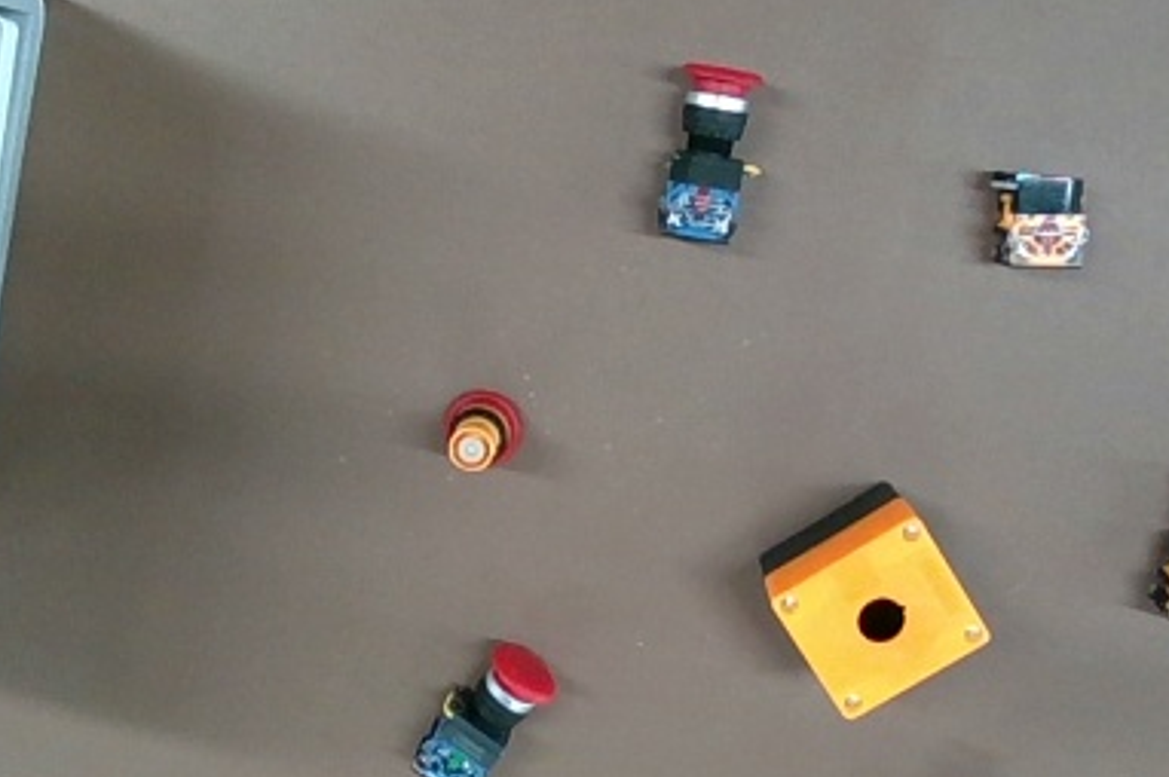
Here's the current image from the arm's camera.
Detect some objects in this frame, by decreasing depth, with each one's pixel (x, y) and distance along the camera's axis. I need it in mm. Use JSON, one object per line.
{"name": "small toy figure", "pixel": [485, 429], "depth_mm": 555}
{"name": "yellow block", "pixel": [867, 594], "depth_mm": 540}
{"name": "small toy figure", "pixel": [1042, 224], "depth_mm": 539}
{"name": "small toy figure", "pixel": [702, 194], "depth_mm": 538}

